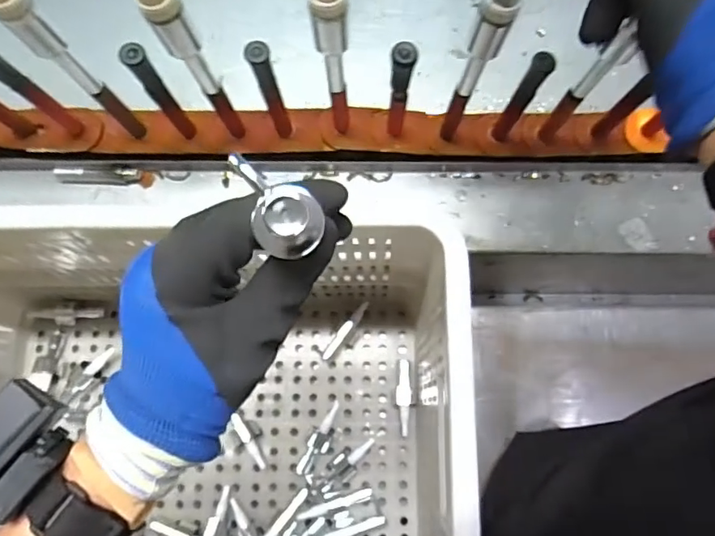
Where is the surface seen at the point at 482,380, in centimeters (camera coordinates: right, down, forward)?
(16.4, 14.8, 68.2)

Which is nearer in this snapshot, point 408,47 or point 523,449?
point 408,47

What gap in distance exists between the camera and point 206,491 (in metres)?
0.632

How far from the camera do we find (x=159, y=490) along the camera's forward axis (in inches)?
10.72

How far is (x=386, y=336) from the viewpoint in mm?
686

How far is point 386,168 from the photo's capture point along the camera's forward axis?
21.84 inches

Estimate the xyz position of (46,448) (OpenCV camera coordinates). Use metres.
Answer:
(-0.148, 0.087, 0.261)

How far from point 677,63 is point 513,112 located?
22.3 centimetres

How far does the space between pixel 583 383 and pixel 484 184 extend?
0.326 meters

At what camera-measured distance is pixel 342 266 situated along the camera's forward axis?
1.691ft

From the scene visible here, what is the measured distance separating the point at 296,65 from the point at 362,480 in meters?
0.485

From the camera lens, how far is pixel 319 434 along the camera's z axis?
63.4 centimetres

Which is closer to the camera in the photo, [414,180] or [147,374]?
[147,374]

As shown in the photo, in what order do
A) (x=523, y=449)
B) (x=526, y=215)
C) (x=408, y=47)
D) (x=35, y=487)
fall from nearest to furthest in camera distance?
1. (x=35, y=487)
2. (x=408, y=47)
3. (x=526, y=215)
4. (x=523, y=449)

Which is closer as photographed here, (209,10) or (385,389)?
(209,10)

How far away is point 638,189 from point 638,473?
1.030ft

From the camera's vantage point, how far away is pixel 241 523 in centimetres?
61.4

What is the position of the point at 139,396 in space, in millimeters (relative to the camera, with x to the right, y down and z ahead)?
(-104, 62, 259)

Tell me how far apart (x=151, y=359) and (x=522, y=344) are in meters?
0.547

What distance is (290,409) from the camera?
657 millimetres

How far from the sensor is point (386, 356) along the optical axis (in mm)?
680

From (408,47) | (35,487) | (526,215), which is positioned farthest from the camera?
(526,215)

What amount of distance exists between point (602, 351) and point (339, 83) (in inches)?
19.69
